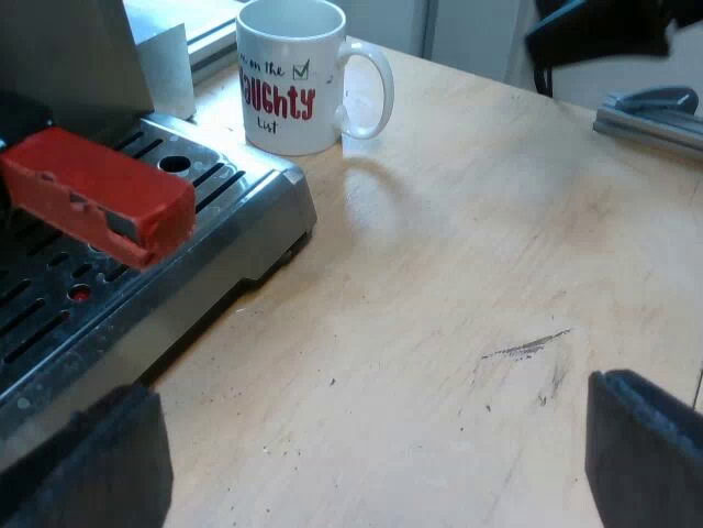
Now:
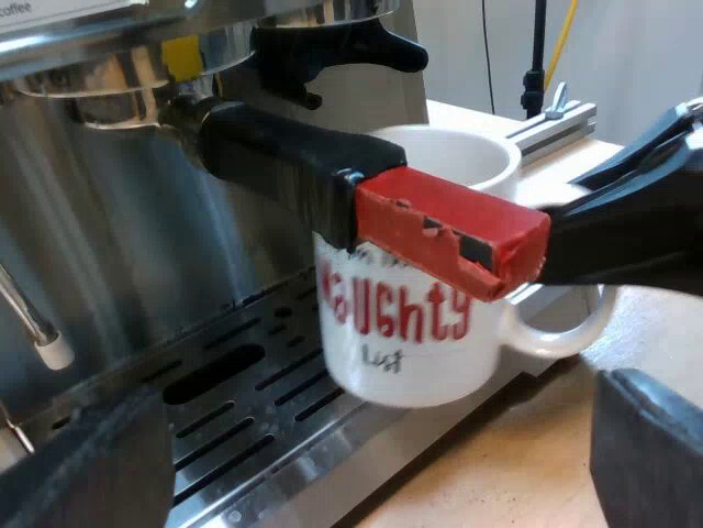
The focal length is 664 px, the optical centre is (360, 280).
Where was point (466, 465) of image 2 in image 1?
[195, 371]
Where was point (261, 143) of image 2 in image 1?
out of view
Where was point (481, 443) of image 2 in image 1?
[209, 348]
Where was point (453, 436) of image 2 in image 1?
[182, 345]
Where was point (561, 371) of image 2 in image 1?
[284, 263]
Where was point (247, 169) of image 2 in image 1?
out of view
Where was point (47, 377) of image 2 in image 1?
out of view
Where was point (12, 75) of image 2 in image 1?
out of view
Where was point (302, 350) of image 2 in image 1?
[8, 285]
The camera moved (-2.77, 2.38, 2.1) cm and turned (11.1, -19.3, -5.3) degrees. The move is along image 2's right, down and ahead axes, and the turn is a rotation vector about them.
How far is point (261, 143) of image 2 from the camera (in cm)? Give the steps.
Same point in image 1: out of view, so can't triangulate
Estimated depth ≈ 20.8 cm
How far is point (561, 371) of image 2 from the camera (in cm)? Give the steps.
Same point in image 1: (284, 263)
Lens distortion: small
With the camera's turn undone = (284, 263) rotated by (-11.1, 19.3, 5.3) degrees = (507, 398)
Disparity in x = 507 - 561 = -54 px
Pixels from centre = 507 - 360 = 147 px
Depth = (focal length · move right - pixels from centre · move ahead) / disparity = (664 · (-2.77) - 147 · 2.1) / (-54) = (-1839.28 - 308.7) / (-54) = -2147.98 / (-54) = 39.8 cm
